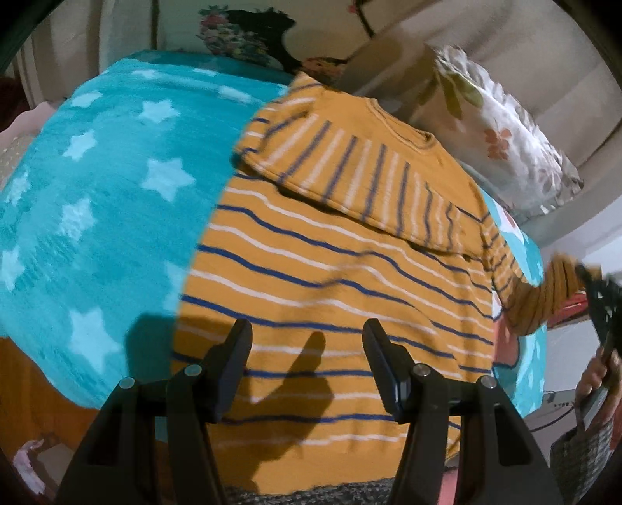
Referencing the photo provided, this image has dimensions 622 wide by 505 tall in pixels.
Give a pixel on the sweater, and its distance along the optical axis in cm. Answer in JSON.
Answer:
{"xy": [330, 279], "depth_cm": 20.9}

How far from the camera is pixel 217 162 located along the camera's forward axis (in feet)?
0.714

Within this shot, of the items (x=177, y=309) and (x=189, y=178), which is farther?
(x=189, y=178)

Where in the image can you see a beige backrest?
[517, 46]

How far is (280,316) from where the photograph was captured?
0.611ft

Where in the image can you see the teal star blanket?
(100, 202)

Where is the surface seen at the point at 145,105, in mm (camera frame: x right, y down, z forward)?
(-214, -207, 210)

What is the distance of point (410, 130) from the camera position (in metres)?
0.359

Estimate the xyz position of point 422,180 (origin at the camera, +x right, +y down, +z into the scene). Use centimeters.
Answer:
(16.1, -11.4, 29.4)

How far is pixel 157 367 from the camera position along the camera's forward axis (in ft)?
0.465

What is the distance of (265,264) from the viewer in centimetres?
19.6

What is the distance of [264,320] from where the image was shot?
0.594 ft

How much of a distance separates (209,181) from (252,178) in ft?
0.140

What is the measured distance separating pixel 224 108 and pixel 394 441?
425 millimetres

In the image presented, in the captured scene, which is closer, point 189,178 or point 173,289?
point 173,289

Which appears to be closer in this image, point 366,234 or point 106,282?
point 106,282

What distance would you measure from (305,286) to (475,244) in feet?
0.875

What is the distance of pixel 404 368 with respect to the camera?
77mm

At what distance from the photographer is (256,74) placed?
0.960 ft

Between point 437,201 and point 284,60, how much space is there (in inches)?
12.71
